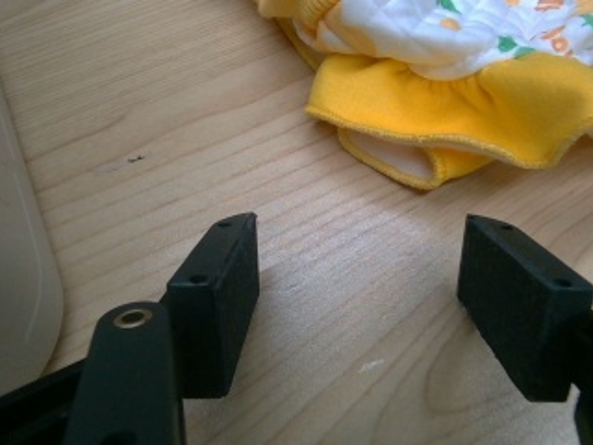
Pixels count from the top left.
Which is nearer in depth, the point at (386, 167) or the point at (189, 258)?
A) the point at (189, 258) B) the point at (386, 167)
A)
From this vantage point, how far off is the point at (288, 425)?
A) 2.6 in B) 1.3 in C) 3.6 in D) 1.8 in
C)
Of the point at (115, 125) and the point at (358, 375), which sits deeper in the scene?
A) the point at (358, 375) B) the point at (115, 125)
B)
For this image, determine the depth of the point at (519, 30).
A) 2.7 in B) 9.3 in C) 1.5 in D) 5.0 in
D)
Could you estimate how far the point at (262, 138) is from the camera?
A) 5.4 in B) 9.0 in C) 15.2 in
A)
